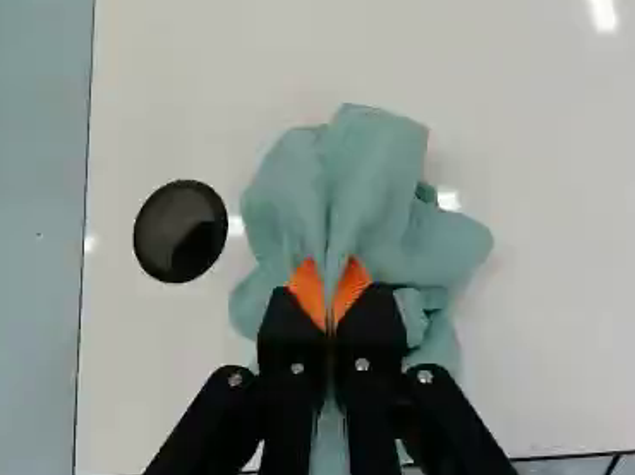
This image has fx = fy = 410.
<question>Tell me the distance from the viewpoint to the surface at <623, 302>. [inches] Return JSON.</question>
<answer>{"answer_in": 9.8}</answer>
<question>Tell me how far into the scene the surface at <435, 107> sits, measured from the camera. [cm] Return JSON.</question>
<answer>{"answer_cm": 30.2}</answer>
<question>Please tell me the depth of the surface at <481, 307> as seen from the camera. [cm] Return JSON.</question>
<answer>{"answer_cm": 27.0}</answer>
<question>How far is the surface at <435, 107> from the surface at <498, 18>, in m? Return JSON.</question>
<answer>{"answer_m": 0.092}</answer>
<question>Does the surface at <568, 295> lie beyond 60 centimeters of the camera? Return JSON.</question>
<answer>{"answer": false}</answer>
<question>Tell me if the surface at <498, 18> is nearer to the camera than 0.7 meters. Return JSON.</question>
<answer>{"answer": true}</answer>
